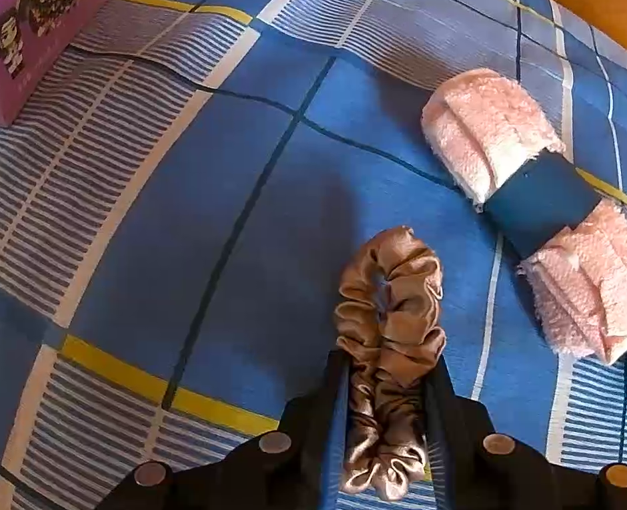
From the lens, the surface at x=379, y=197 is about fifteen centimetres away.
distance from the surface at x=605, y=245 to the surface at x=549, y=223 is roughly two centimetres
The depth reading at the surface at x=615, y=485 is five centimetres.
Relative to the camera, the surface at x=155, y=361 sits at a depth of eleven centimetres.
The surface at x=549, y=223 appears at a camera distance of thirteen centimetres.
